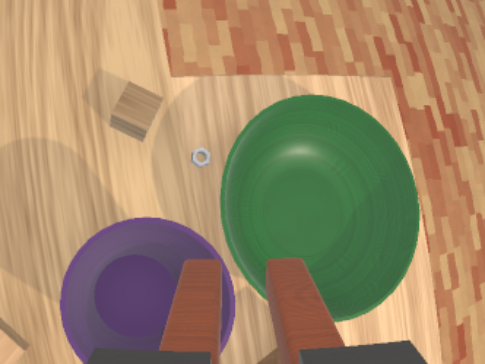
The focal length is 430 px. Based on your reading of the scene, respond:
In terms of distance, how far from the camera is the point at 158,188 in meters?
0.309

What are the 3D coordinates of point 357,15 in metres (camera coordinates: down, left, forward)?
(-0.645, -0.448, 1.555)

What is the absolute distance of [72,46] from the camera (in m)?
0.307

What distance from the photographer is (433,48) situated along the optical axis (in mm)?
1668

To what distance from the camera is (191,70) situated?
1.279m

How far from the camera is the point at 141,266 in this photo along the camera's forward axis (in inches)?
11.42

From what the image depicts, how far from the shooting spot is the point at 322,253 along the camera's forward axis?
13.30 inches

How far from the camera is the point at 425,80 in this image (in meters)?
1.608

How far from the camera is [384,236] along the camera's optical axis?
338 mm

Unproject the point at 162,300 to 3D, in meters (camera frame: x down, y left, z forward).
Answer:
(0.083, 0.055, 0.290)

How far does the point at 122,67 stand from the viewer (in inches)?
12.50

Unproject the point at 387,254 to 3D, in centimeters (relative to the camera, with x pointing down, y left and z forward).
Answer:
(5.8, -11.6, 32.9)
